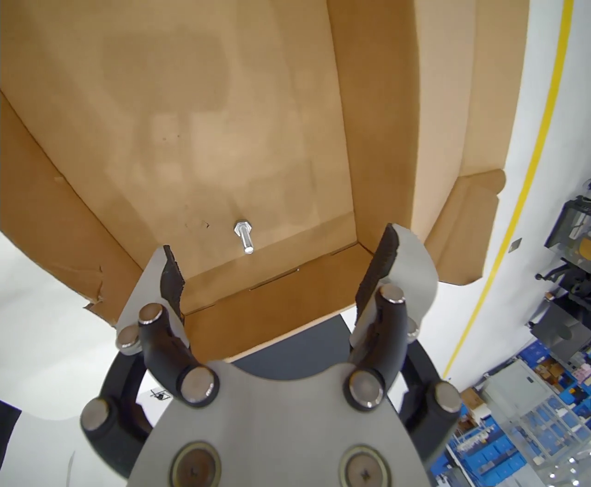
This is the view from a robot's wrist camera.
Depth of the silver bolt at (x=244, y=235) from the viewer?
Approx. 18.6 centimetres
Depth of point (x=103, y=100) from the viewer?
Approx. 13.0 centimetres
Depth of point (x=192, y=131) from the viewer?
Approx. 15.1 centimetres
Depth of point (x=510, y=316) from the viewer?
Approx. 260.6 centimetres
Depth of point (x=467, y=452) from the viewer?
Approx. 435.3 centimetres
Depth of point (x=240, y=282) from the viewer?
Approx. 23.1 centimetres
